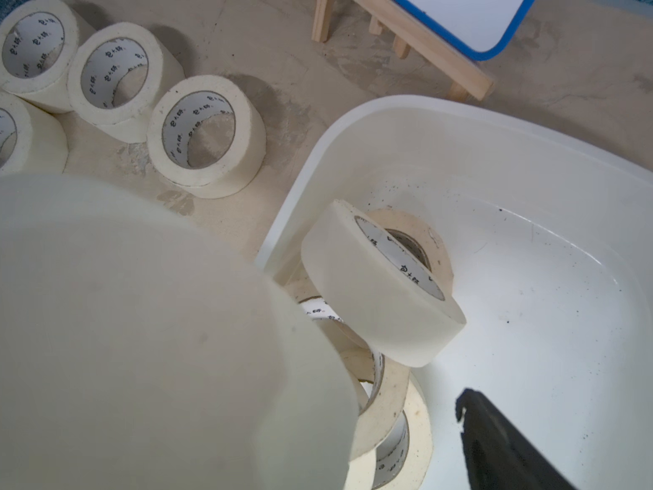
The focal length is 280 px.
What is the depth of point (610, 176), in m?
0.20
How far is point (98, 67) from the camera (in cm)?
33.2
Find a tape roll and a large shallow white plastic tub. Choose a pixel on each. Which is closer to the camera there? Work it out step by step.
Tape roll: at (122, 47), depth ≈ 33.0 cm
Large shallow white plastic tub: at (611, 280), depth ≈ 26.5 cm
Comparison: 26.5 < 33.0
Answer: large shallow white plastic tub
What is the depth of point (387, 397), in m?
0.18
